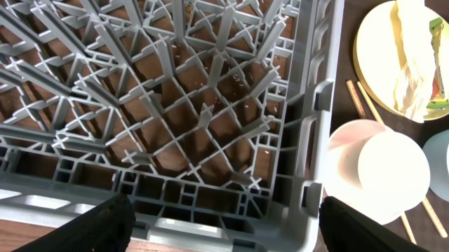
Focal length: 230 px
| fingertips to the grey rack near (176, 140) along approach axis | 15.9 cm |
| gripper lateral delta to the grey rack near (176, 140) | 5.7 cm left |
